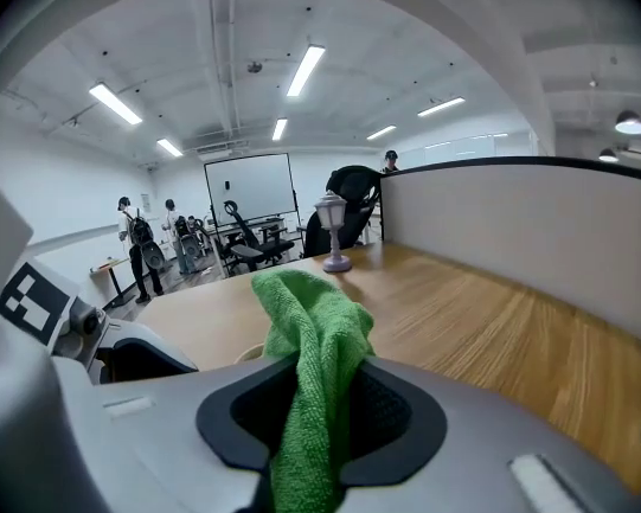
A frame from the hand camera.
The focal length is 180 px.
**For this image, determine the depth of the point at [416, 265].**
~40.5 cm.

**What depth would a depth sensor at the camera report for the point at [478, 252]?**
~33.8 cm.

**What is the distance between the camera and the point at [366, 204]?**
~73.3 cm.

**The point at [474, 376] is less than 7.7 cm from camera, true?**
No.

